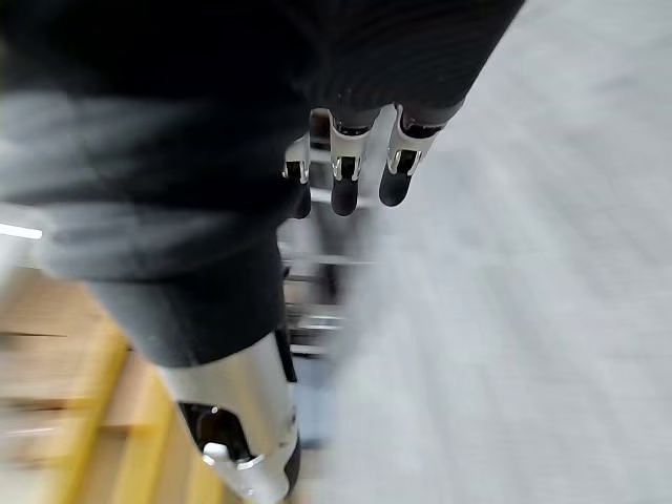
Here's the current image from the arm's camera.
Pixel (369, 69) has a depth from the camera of 62 millimeters.
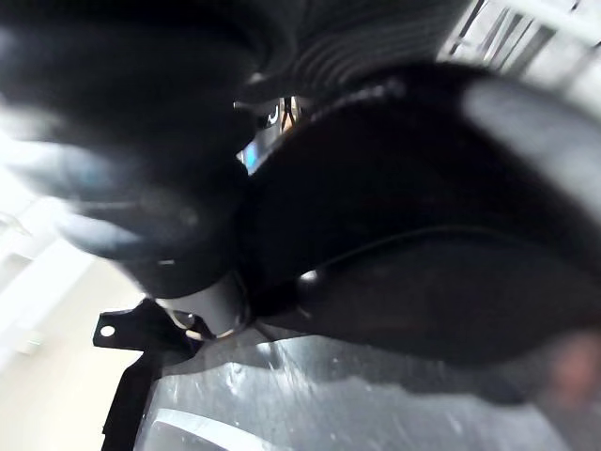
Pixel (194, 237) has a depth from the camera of 71 millimeters.
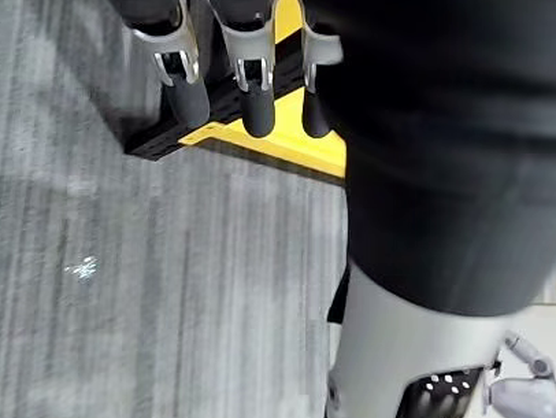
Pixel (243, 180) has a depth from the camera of 757 millimeters.
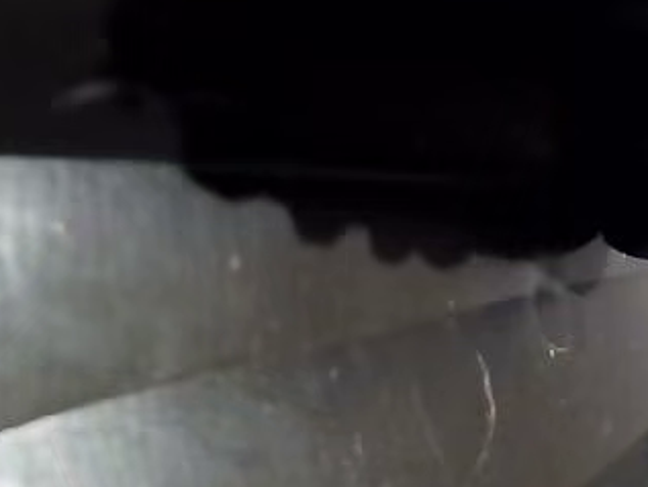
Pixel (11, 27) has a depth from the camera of 98 millimeters.
